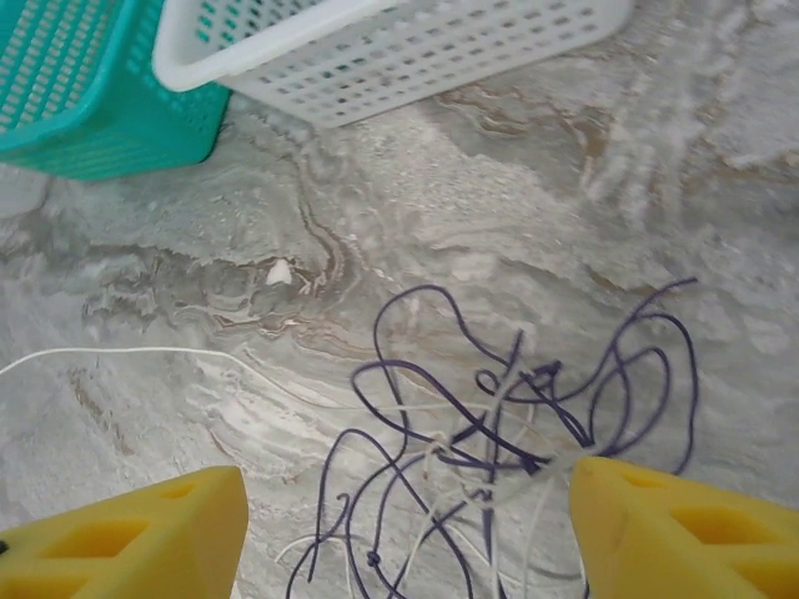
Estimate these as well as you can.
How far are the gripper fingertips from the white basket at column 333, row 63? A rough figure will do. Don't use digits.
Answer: Two hundred eighteen millimetres.
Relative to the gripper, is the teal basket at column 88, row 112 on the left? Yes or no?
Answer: Yes.
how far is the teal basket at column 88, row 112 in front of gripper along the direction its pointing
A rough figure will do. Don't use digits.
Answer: Two hundred thirty-eight millimetres.
